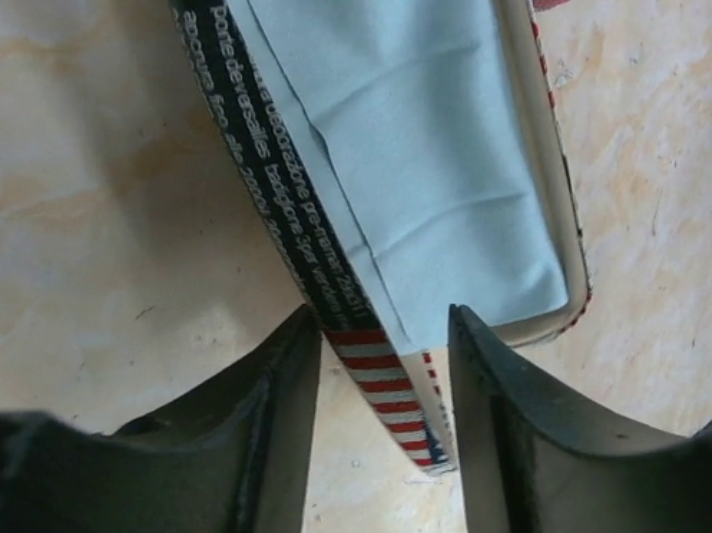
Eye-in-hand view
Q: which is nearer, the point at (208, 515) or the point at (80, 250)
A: the point at (208, 515)
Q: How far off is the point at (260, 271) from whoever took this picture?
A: 167mm
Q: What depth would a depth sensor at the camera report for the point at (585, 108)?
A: 242mm
